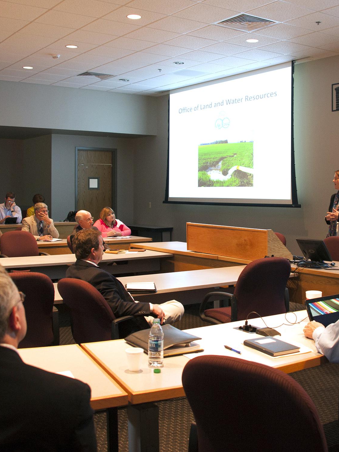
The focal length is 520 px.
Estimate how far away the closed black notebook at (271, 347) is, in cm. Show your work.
Edges: (243, 341), (299, 349)
True size ≈ 24.9 cm
Size in pixels = sqrt((299 - 243)^2 + (349 - 341)^2) = 57 px
Distance from the camera = focal length * true size / size in pixels = 520 * 24.9 / 57 = 227.2 cm
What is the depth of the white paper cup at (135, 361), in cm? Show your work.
Edges: (134, 347), (134, 373)
True size ≈ 9.9 cm
Size in pixels = 373 - 347 = 26 px
Distance from the camera = focal length * true size / size in pixels = 520 * 9.9 / 26 = 198.0 cm
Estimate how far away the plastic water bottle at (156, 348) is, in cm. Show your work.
Edges: (158, 318), (158, 371)
True size ≈ 21.5 cm
Size in pixels = 371 - 318 = 53 px
Distance from the camera = focal length * true size / size in pixels = 520 * 21.5 / 53 = 210.9 cm
